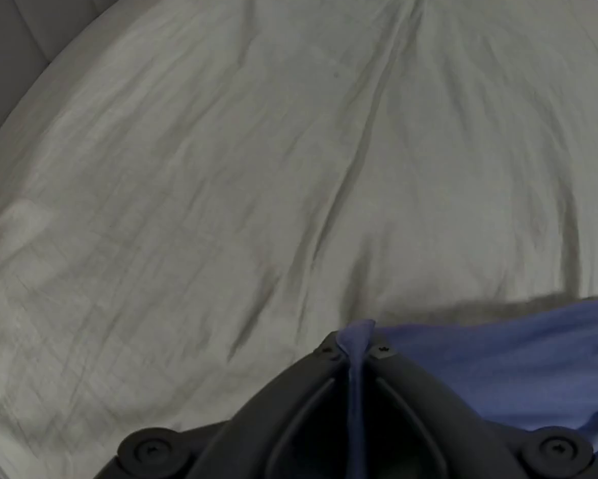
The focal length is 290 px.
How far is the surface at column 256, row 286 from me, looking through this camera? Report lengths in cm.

Close to 14.3 cm.

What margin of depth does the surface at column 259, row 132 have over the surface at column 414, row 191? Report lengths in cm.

2.7 cm, approximately.

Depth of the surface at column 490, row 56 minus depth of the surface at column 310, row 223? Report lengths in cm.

The surface at column 490, row 56 is farther by 3.7 cm.

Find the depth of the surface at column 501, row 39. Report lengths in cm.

I'd say 19.8 cm.

